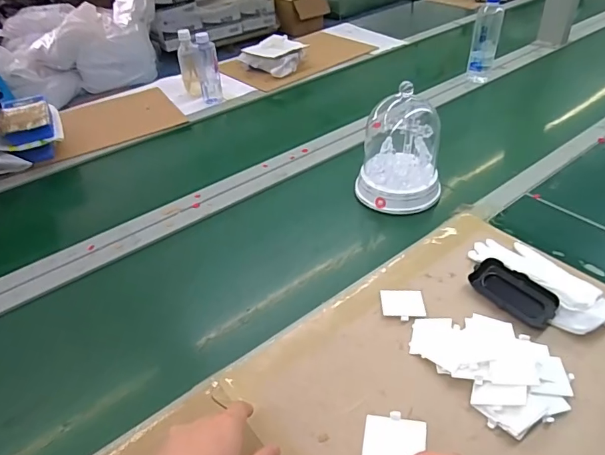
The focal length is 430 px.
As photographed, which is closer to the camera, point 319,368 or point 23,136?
point 319,368

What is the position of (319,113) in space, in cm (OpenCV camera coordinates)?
(5.8, -37.9, 143.9)

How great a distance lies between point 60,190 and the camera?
98.5 centimetres

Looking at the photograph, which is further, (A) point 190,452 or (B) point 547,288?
(B) point 547,288

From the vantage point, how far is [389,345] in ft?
1.828

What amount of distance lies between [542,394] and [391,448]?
19.8 cm

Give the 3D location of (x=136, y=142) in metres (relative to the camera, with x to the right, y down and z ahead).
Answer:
(-0.412, -0.210, 1.067)

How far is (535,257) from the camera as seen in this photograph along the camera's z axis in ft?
2.137

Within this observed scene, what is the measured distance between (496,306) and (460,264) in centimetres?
8.7

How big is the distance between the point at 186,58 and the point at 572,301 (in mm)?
1073

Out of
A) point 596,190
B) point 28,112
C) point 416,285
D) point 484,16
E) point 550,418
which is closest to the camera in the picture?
point 550,418

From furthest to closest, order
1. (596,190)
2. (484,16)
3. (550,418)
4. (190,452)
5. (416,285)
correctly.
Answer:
(484,16) > (596,190) > (416,285) > (550,418) > (190,452)

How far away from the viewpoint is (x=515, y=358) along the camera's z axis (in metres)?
0.497

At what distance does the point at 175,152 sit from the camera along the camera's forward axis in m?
1.083

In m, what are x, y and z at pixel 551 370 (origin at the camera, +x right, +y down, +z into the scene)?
(0.288, 0.164, 0.507)

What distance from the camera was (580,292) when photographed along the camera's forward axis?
0.563 meters

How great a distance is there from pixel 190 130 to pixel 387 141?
0.559m

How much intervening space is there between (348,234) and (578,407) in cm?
46.4

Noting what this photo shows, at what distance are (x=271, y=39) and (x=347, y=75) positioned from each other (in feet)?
0.916

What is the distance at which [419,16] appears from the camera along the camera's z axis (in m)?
1.924

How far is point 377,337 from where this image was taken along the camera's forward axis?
567 millimetres

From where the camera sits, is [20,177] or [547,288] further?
[20,177]

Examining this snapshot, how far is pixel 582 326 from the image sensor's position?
547mm
